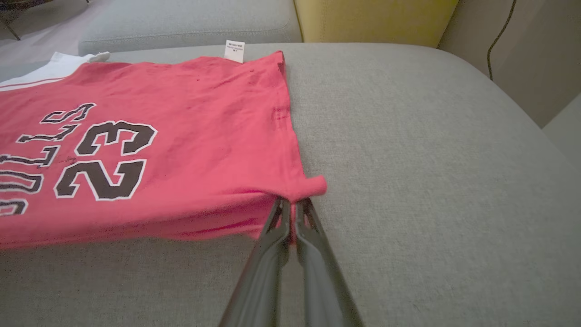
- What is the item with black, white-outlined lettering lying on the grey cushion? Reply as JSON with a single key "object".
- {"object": "sports jersey"}
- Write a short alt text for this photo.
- A gripper pinches the edge of a red jersey laid out on a grey sofa.
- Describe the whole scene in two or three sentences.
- A red sports jersey with black, white-outlined lettering and numbers lies spread out on a grey upholstered seat. A gripper reaches in from the bottom of the view and holds the jersey near a corner. Behind it are another grey cushion, a yellow one and a thin cord hanging near the wall.
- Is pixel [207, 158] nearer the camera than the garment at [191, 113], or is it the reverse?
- pixel [207, 158]
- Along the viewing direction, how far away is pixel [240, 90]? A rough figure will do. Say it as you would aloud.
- twenty-seven centimetres
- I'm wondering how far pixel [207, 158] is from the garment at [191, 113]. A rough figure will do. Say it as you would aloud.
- seven centimetres
